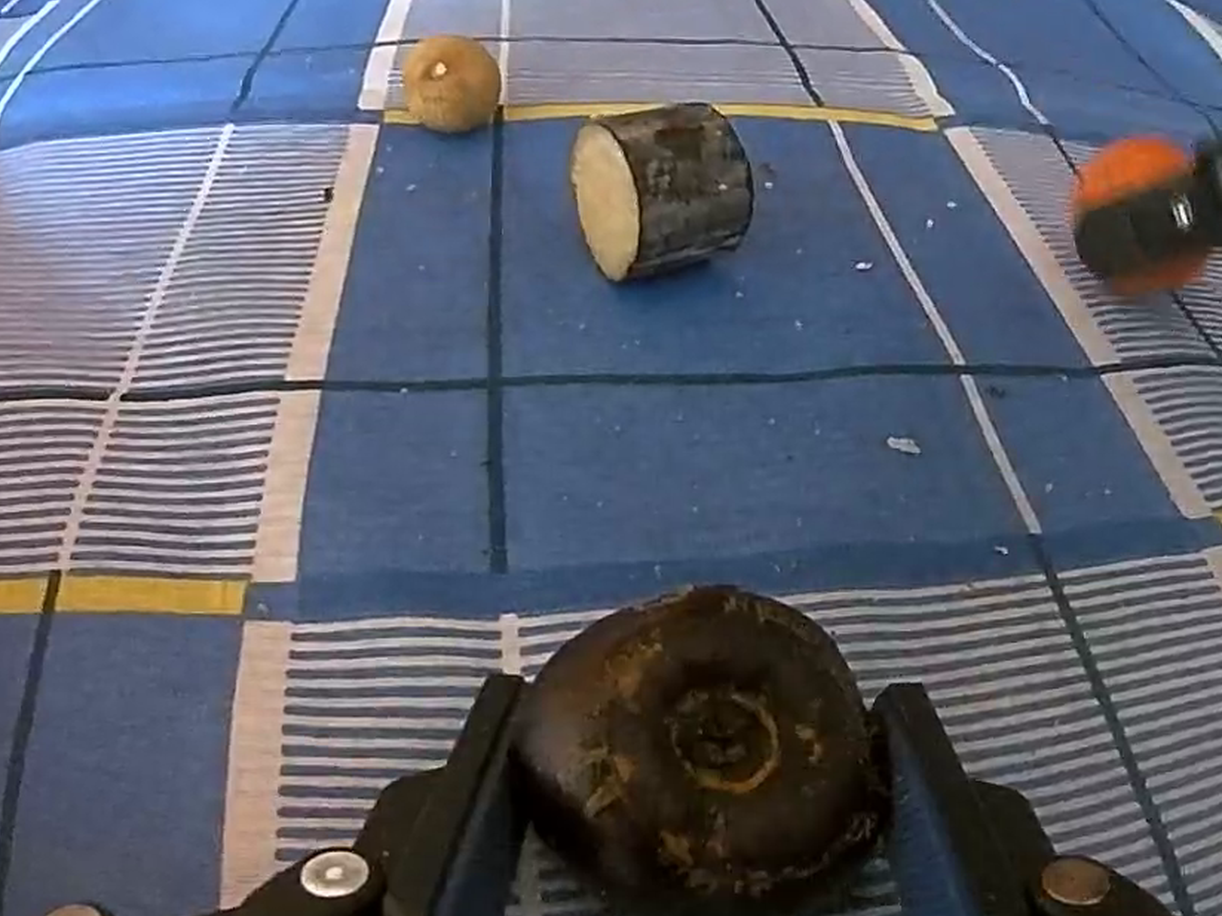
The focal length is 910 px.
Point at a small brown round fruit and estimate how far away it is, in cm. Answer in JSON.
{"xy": [453, 82], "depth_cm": 21.5}
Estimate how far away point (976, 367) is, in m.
0.189
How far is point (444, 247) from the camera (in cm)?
19.4
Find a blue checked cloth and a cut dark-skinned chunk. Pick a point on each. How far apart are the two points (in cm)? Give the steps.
Blue checked cloth: at (710, 438), depth ≈ 16.6 cm
Cut dark-skinned chunk: at (661, 193), depth ≈ 17.3 cm
Gap in the image plane ≈ 4.9 cm
Depth gap = 17.3 − 16.6 = 0.7 cm
Straight-line distance = √(gap in the image plane² + depth gap²) = √(4.9² + 0.7²) = 4.9 cm
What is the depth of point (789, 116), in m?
0.251
